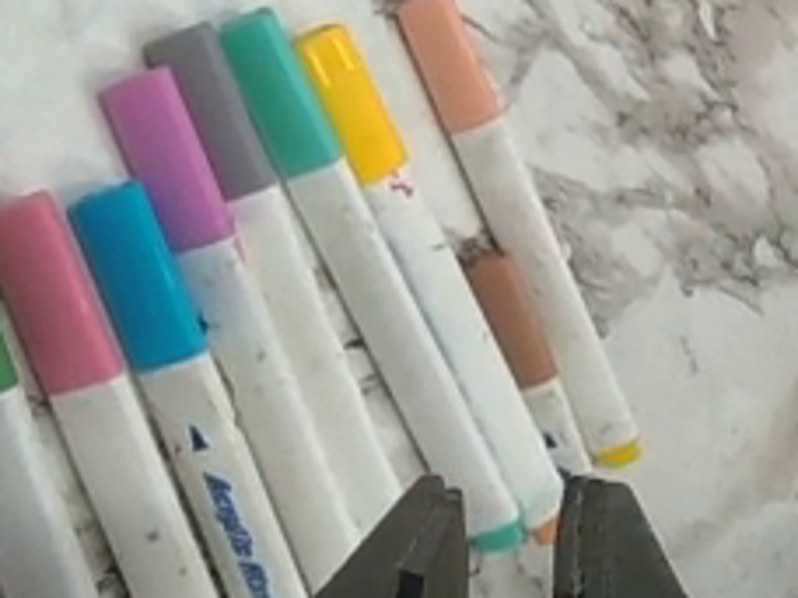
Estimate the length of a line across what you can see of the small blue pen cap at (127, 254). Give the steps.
Physical size: about 3.0 cm
Edges: (101, 191), (173, 362)
Size in the image = sqrt((173 - 101)^2 + (362 - 191)^2) = 186 px
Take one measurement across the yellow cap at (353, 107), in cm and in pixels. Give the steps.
Physical size: about 3.1 cm
Edges: (316, 29), (387, 177)
Size in the image = sqrt((387 - 316)^2 + (177 - 29)^2) = 164 px
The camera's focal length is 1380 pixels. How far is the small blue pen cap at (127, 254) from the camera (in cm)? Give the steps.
Distance from the camera = focal length * physical size / size in the image = 1380 * 3.0 / 186 = 22.3 cm
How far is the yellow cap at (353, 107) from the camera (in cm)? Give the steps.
Distance from the camera = focal length * physical size / size in the image = 1380 * 3.1 / 164 = 26.1 cm
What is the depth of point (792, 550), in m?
0.42
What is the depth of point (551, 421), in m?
0.31
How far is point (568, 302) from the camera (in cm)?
31.8
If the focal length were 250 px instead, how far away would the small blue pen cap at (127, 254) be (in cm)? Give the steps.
Distance from the camera = focal length * physical size / size in the image = 250 * 3.0 / 186 = 4.0 cm
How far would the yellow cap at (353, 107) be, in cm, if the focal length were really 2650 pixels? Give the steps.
Distance from the camera = focal length * physical size / size in the image = 2650 * 3.1 / 164 = 50.1 cm
